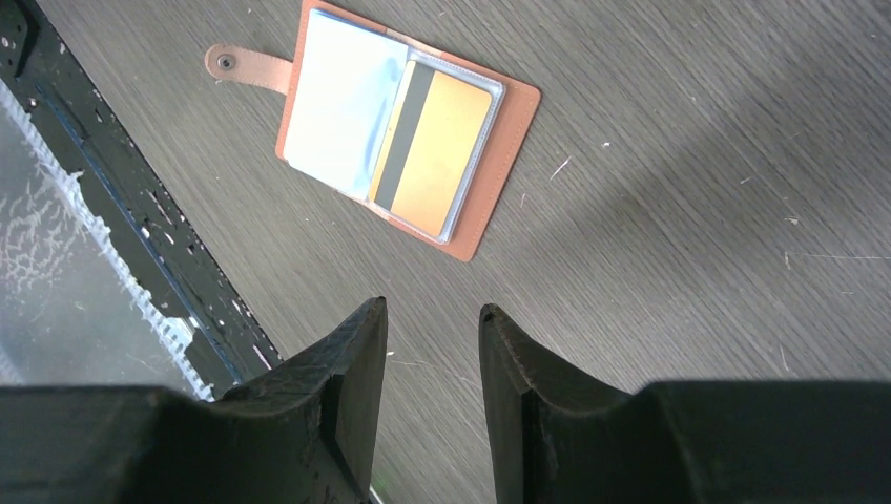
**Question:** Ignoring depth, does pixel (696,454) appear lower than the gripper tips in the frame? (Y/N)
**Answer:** Y

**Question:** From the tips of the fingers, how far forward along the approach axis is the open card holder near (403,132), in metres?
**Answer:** 0.138 meters

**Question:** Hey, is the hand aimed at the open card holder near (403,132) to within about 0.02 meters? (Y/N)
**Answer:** N

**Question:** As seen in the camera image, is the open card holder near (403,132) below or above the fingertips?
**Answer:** above

